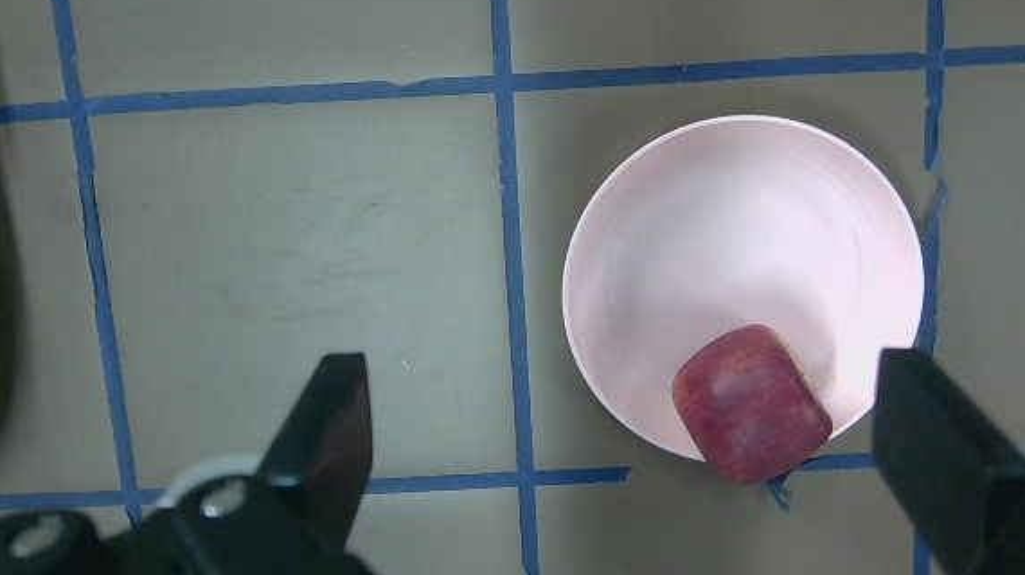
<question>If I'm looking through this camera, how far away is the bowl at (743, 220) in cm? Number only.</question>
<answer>47.6</answer>
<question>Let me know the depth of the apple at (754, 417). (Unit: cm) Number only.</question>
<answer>42.3</answer>
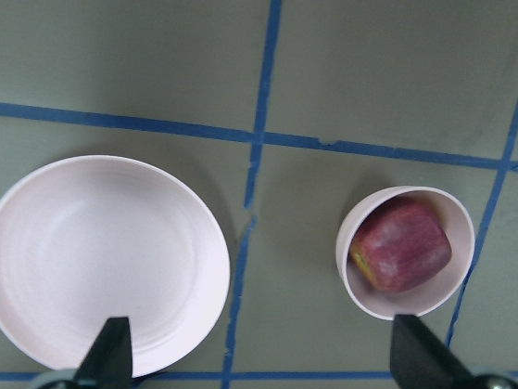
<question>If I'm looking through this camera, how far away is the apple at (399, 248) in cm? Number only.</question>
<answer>35.6</answer>
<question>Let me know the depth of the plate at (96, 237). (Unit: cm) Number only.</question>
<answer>36.5</answer>
